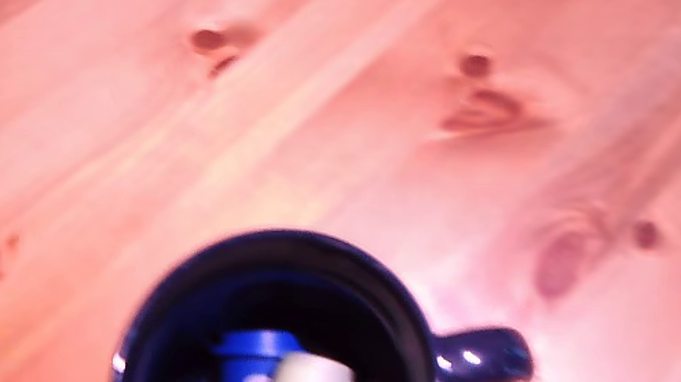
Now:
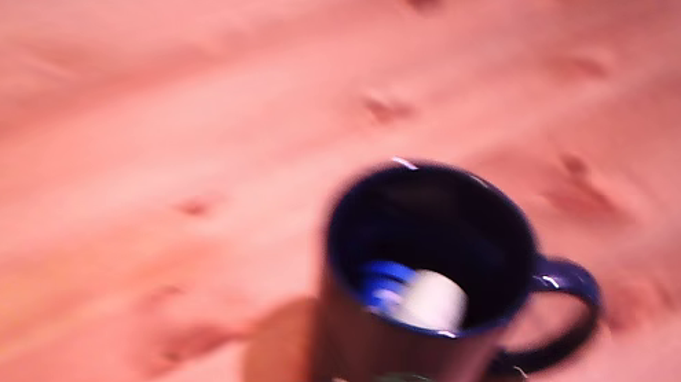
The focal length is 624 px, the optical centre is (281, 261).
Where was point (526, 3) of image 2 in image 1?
out of view
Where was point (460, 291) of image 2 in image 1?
[346, 364]
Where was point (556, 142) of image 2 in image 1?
[446, 35]
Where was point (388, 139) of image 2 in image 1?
[230, 88]
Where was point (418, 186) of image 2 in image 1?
[249, 259]
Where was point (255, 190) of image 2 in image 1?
[65, 217]
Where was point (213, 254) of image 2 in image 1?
[28, 333]
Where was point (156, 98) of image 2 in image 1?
out of view
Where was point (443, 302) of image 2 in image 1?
out of view
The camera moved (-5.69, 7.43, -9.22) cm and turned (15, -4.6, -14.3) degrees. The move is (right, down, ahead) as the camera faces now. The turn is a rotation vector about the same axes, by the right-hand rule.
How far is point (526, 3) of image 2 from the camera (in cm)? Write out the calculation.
Same point in image 1: out of view, so can't triangulate
Estimated depth ≈ 49.6 cm
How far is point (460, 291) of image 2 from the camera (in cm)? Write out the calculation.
Same point in image 1: (346, 364)
Lens distortion: small
Without the rotation = (346, 364) rotated by (-15, 4.6, 14.3) degrees = (353, 566)
Parallax in y = 566 − 291 = 275 px
Pixels from centre = 566 − 261 = 305 px
Depth = (focal length × move down − pixels from centre × move ahead) / parallax = (624 × 7.43 − 305 × (-9.22)) / 275 = (4636.32 − (-2812.1)) / 275 = 7448.42 / 275 = 27.1 cm
